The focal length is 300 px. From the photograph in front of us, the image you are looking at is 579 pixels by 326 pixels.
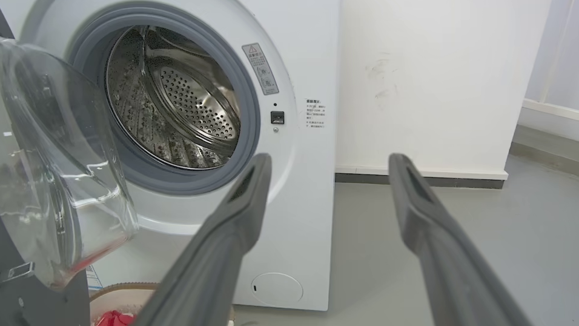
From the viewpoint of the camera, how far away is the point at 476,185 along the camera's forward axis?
3.651 ft

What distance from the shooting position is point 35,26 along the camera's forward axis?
1.622ft

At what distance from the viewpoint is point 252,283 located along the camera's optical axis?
670mm

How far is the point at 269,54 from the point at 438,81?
75.2cm

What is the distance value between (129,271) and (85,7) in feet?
1.765

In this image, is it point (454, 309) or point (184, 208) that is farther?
point (184, 208)

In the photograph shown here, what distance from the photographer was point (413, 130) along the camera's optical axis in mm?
1049

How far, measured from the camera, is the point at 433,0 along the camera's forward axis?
84.8cm

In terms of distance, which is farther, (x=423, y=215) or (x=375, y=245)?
(x=375, y=245)

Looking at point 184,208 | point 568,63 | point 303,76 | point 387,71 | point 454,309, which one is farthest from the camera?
point 568,63

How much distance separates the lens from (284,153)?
522mm

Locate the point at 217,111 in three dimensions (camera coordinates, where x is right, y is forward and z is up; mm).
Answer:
(-215, 913, 157)

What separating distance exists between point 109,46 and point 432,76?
0.904m

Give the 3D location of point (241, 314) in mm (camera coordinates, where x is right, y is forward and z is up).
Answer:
(-109, 717, -346)

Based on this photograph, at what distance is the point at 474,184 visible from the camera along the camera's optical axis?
111.1cm

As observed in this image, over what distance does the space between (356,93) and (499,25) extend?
1.656ft

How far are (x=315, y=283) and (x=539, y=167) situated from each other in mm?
1246

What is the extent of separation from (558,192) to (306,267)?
1.105m

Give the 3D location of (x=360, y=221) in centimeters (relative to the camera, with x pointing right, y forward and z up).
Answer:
(23.4, 98.8, -19.3)

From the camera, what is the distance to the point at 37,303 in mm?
261

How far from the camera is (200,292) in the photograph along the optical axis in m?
0.070

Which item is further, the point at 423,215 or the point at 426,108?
the point at 426,108

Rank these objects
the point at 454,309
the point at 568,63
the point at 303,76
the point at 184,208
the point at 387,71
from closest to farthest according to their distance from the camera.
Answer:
the point at 454,309 < the point at 303,76 < the point at 184,208 < the point at 387,71 < the point at 568,63
